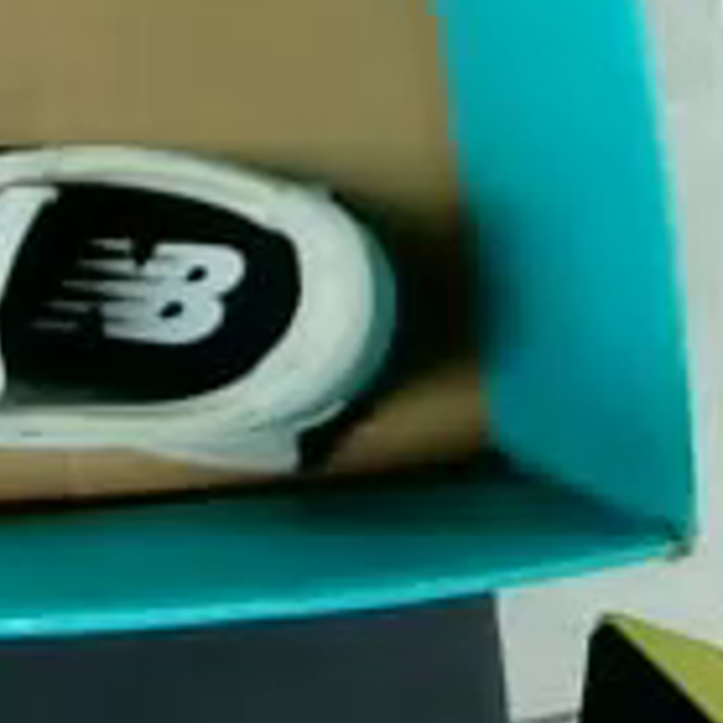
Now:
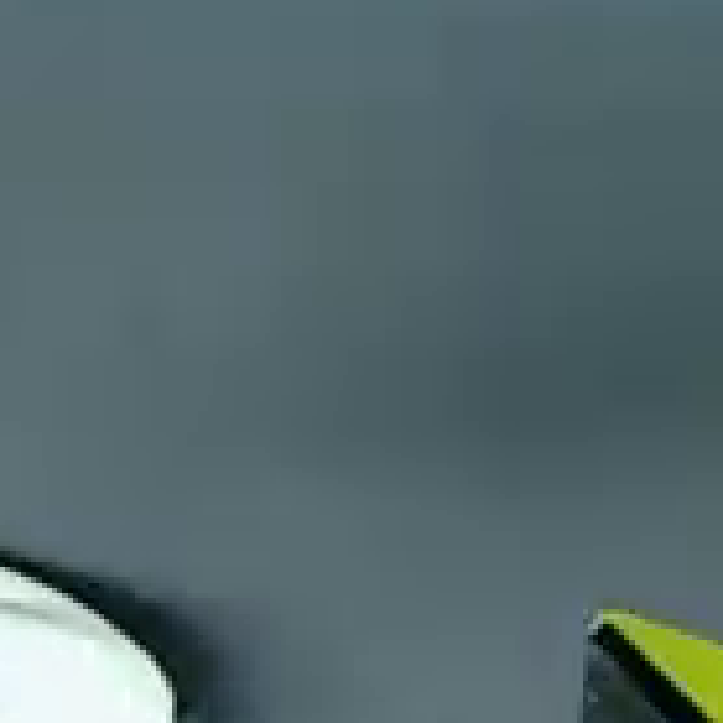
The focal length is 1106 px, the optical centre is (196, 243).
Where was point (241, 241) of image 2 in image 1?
out of view
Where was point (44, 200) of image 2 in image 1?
out of view
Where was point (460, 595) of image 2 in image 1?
out of view
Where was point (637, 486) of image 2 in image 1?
out of view
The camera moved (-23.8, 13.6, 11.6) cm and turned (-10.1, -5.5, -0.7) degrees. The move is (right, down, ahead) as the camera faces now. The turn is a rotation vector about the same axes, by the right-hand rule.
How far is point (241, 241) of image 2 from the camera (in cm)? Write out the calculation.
In image 1: out of view, so can't triangulate
Estimated depth ≈ 28.6 cm
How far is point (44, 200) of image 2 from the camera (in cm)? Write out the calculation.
In image 1: out of view, so can't triangulate
Estimated depth ≈ 29.1 cm
